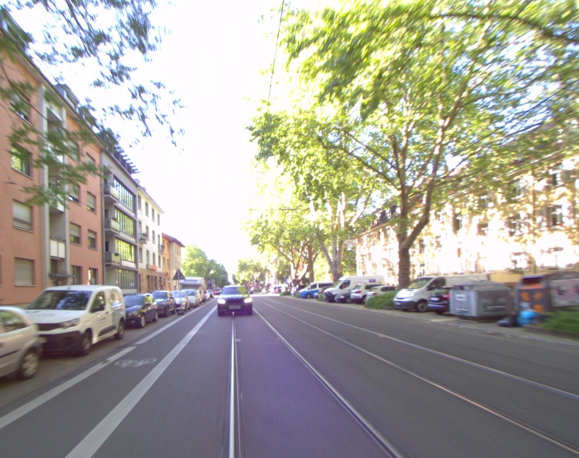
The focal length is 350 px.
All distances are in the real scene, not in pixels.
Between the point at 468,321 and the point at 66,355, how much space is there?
47.5 ft

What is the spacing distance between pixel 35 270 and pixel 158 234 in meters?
32.3

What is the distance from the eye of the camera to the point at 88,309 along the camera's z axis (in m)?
8.19

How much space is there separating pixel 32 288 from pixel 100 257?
992 centimetres

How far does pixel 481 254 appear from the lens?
3490cm

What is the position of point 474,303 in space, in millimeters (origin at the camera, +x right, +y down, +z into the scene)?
(6844, 2953, 14188)

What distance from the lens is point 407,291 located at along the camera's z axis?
20061mm

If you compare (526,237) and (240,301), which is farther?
(526,237)

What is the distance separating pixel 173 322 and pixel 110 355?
8.09 m

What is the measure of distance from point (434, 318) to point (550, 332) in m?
6.42

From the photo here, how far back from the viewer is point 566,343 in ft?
33.3

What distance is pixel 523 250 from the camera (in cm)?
3054

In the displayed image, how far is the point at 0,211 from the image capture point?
570 inches

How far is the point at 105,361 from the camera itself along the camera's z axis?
7662mm

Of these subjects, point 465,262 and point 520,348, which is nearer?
point 520,348

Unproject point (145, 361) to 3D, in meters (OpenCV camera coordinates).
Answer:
(-3.51, 3.17, 7.58)

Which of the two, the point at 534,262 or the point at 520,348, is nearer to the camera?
the point at 520,348

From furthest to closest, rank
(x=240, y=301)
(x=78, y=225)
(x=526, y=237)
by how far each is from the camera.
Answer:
1. (x=526, y=237)
2. (x=78, y=225)
3. (x=240, y=301)

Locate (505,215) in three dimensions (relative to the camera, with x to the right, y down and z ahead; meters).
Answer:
(17.39, -0.70, 32.73)

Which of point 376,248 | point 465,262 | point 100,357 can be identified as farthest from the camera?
point 376,248

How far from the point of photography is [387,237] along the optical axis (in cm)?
5350

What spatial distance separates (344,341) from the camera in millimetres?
10172

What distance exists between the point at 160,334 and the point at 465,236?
32.9m
